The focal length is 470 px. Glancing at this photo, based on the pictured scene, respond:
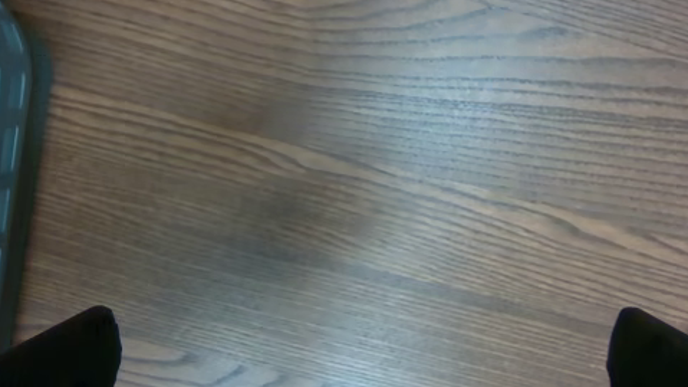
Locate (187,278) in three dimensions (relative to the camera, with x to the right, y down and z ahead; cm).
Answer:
(-11.0, 5.9, 33.4)

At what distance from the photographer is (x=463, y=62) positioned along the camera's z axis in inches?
12.08

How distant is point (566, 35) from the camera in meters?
0.303

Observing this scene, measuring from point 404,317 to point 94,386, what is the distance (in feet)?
0.879

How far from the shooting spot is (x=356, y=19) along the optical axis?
30.3cm

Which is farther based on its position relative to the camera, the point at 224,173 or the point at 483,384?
the point at 483,384

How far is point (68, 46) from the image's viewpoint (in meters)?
0.308

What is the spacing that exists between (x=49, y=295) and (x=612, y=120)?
0.413 metres

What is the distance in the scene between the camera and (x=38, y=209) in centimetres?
32.7

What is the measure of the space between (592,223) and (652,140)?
0.232 feet

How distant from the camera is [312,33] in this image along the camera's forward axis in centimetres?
30.4

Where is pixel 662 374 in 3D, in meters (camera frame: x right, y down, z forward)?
(0.051, 0.029, 0.073)

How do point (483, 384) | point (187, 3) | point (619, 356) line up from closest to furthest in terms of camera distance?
point (619, 356) < point (187, 3) < point (483, 384)

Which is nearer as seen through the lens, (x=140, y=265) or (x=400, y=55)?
(x=400, y=55)

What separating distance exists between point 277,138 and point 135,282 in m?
0.144

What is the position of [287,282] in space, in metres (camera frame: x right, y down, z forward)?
(-0.039, 0.062, 0.334)

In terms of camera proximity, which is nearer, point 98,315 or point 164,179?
point 98,315

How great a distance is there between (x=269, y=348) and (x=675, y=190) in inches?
12.22

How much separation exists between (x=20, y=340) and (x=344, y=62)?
0.303 m

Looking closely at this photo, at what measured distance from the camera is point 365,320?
1.110 ft

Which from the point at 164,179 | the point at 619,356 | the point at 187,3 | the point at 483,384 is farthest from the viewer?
the point at 483,384

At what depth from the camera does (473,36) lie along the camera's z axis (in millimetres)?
304

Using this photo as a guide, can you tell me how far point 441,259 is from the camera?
1.084 ft
